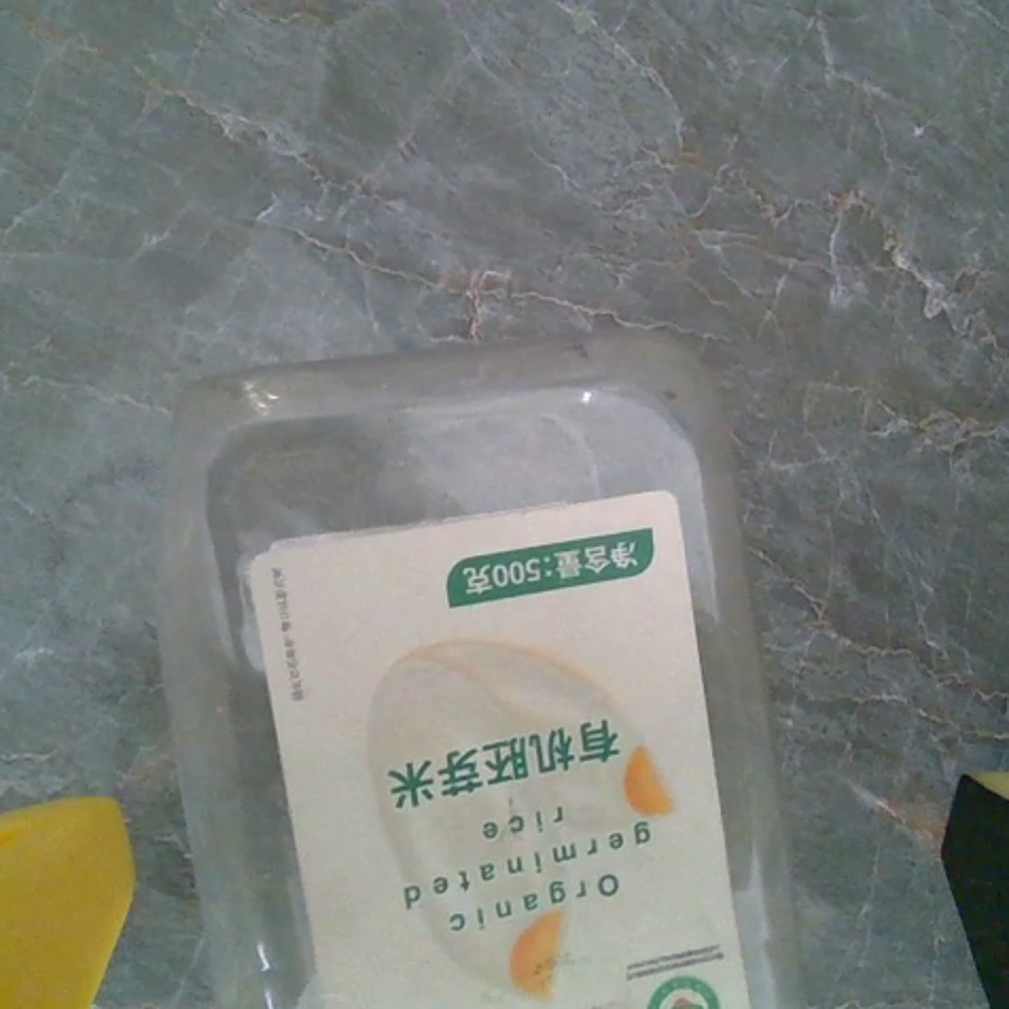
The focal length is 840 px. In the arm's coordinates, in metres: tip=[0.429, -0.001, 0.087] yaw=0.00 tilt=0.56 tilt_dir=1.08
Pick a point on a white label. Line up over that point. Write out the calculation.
White label: pixel (484, 677)
Going straight down, the gripper lands at: (436, 704)
Error right in the image: about 0.009 m
Error up in the image: about 0.005 m
Image right, in the arm's axes = (cos(yaw), sin(yaw)) = (cos(0.00), sin(0.00)) = (1.000, 0.000)
Image up, in the arm's axes = (-sin(yaw), cos(yaw)) = (0.000, 1.000)
Move = error right * image right + error up * image up = 0.009 * (1.000, 0.000) + 0.005 * (0.000, 1.000) = (0.009, 0.005) m
New position = tip + move = (0.429, -0.001) + (0.009, 0.005) = (0.438, 0.004) m
Distance to move = sqrt(0.009^2 + 0.005^2) = 0.010 m
Lined up already (within 0.02 m)? 0.010 < 0.02, so yes
